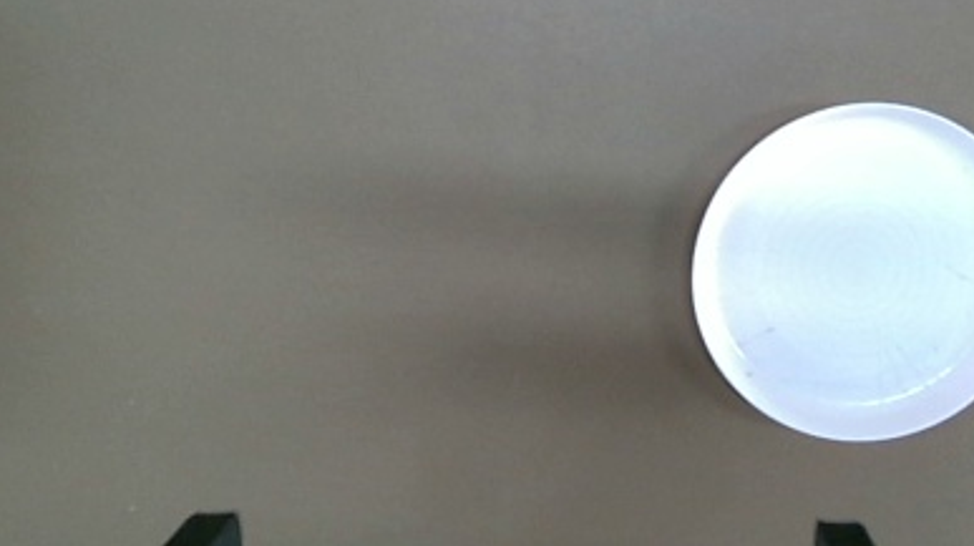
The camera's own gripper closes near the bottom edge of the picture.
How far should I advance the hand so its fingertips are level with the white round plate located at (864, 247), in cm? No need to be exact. Approximately 36 centimetres.
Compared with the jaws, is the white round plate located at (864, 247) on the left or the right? Right.
